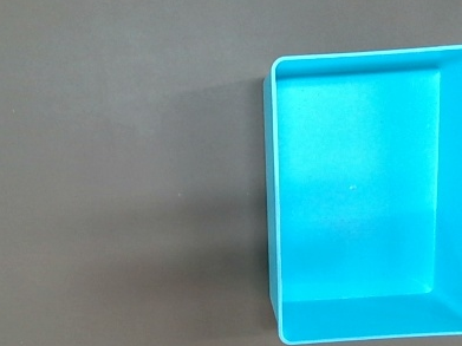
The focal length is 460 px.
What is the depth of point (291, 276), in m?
0.596
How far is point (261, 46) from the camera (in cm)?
55.6
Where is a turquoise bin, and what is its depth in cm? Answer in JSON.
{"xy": [383, 139], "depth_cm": 56.5}
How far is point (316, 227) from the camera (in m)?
0.584
